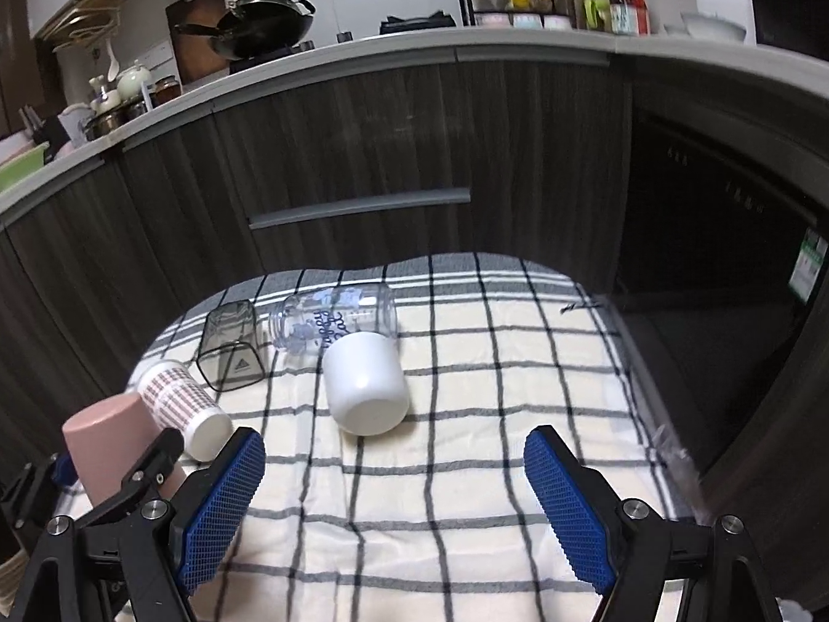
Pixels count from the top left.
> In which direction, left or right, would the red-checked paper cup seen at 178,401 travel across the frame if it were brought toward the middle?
right
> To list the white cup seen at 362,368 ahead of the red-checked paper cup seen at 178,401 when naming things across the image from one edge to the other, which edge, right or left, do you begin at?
right
